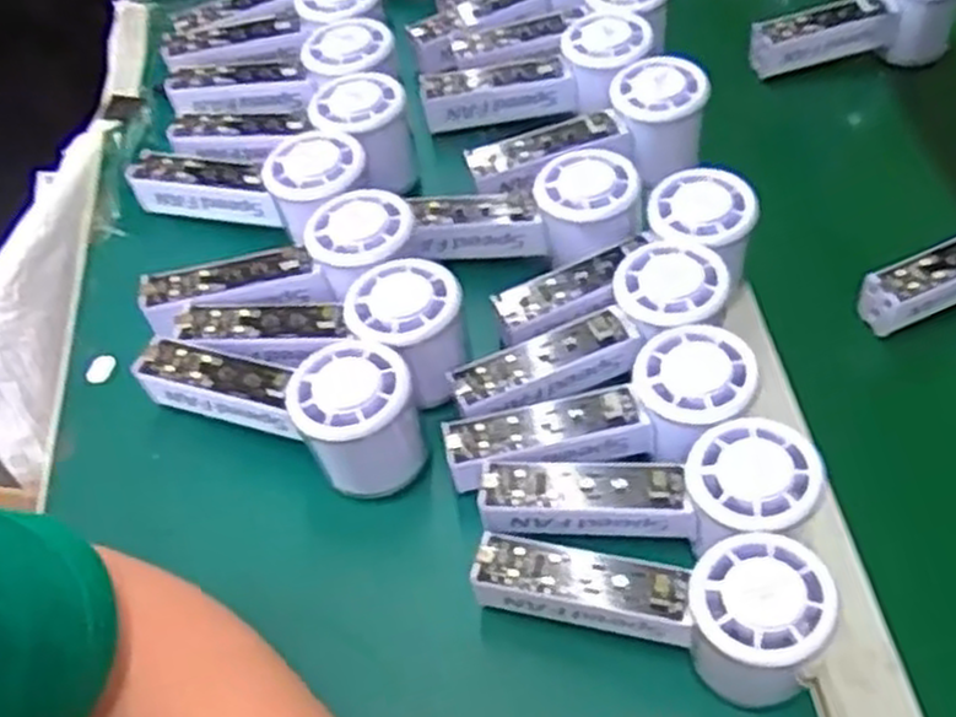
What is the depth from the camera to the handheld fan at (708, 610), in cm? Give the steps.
Edge pixels: (478, 601), (838, 601)
True size across the line of sight ~ 15.3 cm
Size in pixels = 838 - 478 = 360 px
Focal length ~ 930 px
Depth = focal length * true size / size in pixels = 930 * 15.3 / 360 = 39.5 cm
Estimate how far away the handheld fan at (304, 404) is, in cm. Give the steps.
Edge pixels: (154, 341), (422, 473)
True size across the line of sight ~ 14.9 cm
Size in pixels = sqrt((422 - 154)**2 + (473 - 341)**2) = 299 px
Depth = focal length * true size / size in pixels = 930 * 14.9 / 299 = 46.3 cm
